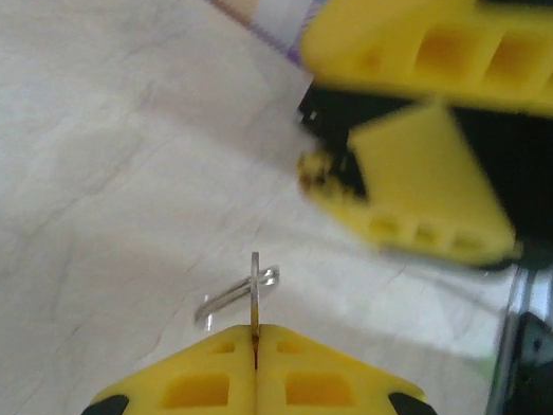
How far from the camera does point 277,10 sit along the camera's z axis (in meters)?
0.677

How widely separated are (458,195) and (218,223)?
27.4cm

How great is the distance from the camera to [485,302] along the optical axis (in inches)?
17.74

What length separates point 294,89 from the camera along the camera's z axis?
582 millimetres

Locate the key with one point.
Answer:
(255, 292)

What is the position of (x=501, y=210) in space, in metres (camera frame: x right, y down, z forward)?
(0.064, 0.001, 0.120)

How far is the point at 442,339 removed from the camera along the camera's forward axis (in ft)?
1.291

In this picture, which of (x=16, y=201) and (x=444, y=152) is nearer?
(x=444, y=152)

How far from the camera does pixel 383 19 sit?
74 millimetres

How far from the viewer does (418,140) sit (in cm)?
13.7

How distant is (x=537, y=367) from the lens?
0.395m

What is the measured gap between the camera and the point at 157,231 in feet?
1.133

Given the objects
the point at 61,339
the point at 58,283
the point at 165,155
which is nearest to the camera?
the point at 61,339

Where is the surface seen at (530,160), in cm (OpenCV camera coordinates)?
(7.8, -1.4, 13.0)

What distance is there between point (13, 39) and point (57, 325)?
1.097ft

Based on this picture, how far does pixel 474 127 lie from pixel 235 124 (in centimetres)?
36.6

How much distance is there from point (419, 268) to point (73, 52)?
448mm

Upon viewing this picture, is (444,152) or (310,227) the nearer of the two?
(444,152)

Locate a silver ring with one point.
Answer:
[233, 295]
